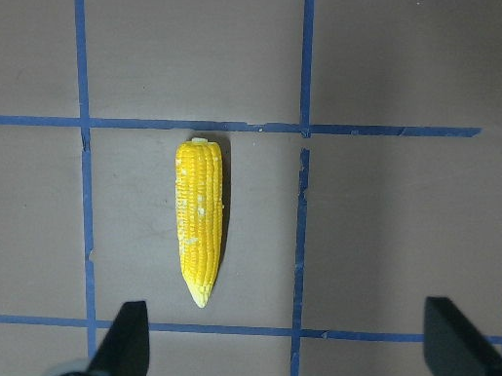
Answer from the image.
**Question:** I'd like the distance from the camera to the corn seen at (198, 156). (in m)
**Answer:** Its depth is about 0.442 metres.

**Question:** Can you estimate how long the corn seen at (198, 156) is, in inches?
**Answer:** It measures roughly 7.2 inches.

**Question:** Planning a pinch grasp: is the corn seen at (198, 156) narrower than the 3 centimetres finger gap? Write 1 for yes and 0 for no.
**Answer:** 0

